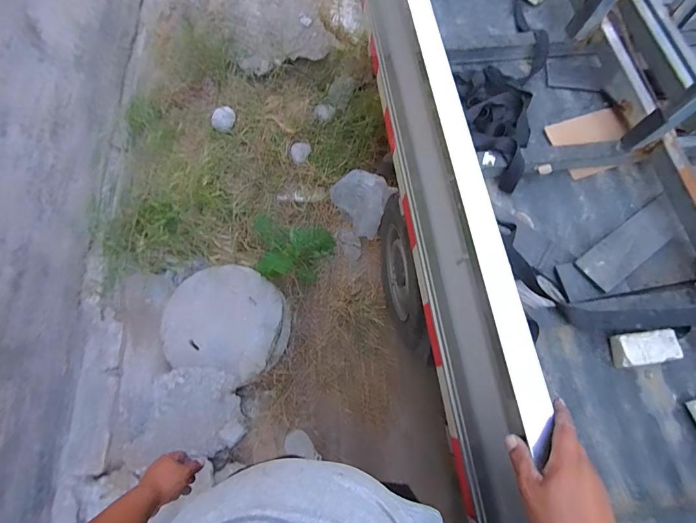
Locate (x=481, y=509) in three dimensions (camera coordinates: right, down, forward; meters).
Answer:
(0.246, 0.456, 0.668)

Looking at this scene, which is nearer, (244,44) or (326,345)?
(326,345)

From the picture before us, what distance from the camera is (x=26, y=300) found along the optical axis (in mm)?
1029

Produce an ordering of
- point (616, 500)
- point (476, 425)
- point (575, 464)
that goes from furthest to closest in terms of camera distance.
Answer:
point (616, 500), point (476, 425), point (575, 464)

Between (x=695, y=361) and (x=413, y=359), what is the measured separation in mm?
849

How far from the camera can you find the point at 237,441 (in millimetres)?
1261

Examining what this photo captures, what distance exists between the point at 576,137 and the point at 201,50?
1661 millimetres

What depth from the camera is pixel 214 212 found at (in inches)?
58.15

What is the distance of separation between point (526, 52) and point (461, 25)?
22.9 centimetres

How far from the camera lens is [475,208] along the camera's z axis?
0.597m

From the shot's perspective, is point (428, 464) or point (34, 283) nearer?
point (34, 283)

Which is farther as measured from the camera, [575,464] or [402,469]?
[402,469]

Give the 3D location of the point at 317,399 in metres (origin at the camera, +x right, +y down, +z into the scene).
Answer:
(-0.115, 0.527, 1.389)

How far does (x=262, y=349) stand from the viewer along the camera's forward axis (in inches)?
52.02

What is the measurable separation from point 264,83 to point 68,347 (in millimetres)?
1398

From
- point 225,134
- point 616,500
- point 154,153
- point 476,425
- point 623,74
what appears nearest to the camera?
point 476,425

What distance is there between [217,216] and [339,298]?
0.603 meters

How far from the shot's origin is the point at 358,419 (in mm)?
1395

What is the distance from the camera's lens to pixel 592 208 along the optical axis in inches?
39.13

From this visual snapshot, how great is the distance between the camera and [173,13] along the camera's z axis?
1.938 m

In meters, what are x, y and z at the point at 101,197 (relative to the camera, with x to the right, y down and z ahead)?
(-0.940, -0.246, 1.383)

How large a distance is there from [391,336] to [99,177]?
1.300 meters

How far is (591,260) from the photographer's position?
2.946 feet
